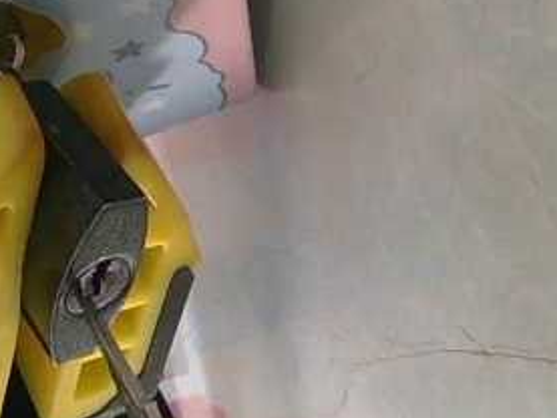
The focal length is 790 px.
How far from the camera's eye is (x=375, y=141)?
6.09 inches

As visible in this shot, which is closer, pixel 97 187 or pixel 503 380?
pixel 97 187

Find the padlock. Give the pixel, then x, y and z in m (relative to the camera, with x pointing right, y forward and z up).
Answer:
(93,244), at (-0.025, 0.103, -0.005)

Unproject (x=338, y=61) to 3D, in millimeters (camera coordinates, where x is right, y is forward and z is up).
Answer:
(12, 160, 29)

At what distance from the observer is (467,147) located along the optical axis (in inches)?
5.00

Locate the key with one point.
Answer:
[133, 384]

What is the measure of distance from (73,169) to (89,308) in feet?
0.072

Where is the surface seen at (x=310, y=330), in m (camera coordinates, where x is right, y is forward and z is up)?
(0.008, 0.221, -0.034)

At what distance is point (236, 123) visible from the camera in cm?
23.1

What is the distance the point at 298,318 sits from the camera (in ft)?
0.749

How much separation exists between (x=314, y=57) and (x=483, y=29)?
0.192ft

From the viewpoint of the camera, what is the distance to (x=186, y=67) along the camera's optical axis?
173mm

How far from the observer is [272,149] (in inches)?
8.25

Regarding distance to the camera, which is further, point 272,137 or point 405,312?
point 272,137

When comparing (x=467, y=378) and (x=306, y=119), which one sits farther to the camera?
(x=306, y=119)

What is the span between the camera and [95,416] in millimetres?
146

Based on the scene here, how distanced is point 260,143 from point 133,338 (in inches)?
3.62

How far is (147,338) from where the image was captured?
14.1 centimetres

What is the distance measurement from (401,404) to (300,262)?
1.99 inches
